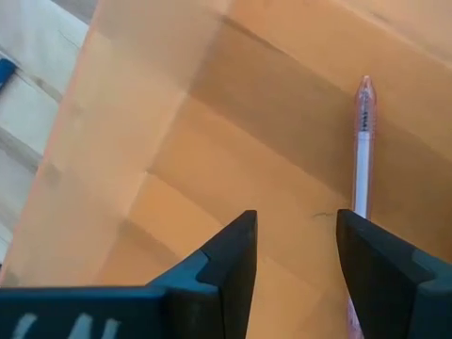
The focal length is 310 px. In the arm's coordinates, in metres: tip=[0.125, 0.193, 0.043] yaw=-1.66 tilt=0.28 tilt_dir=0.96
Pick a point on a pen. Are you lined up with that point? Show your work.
Pen: pixel (362, 150)
Spot straight below the gripper: (317, 183)
Error right in the picture ≈ 0.021 m
Error up in the picture ≈ 0.020 m
Picture right, in the arm's axes = (cos(yaw), sin(yaw)) = (cos(-1.66), sin(-1.66)) = (-0.089, -0.996)
Picture up, in the arm's axes = (-sin(yaw), cos(yaw)) = (0.996, -0.089)
Move = error right · picture right + error up · picture up = 0.021 · (-0.089, -0.996) + 0.020 · (0.996, -0.089) = (0.018, -0.023) m
New position = tip + move = (0.125, 0.193) + (0.018, -0.023) = (0.143, 0.170) m
Distance to move = √(0.018² + (-0.023)²) = 0.029 m
Lined up (within 0.02 m)? 0.029 ≥ 0.02, so no
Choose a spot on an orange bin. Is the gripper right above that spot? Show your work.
Orange bin: pixel (153, 141)
Spot straight below the gripper: (317, 183)
Error right in the picture ≈ -0.095 m
Error up in the picture ≈ 0.020 m
Picture right, in the arm's axes = (cos(yaw), sin(yaw)) = (cos(-1.66), sin(-1.66)) = (-0.089, -0.996)
Picture up, in the arm's axes = (-sin(yaw), cos(yaw)) = (0.996, -0.089)
Move = error right · picture right + error up · picture up = -0.095 · (-0.089, -0.996) + 0.020 · (0.996, -0.089) = (0.028, 0.093) m
New position = tip + move = (0.125, 0.193) + (0.028, 0.093) = (0.153, 0.286) m
Distance to move = √(0.028² + 0.093²) = 0.097 m
Lined up (within 0.02 m)? 0.097 ≥ 0.02, so no
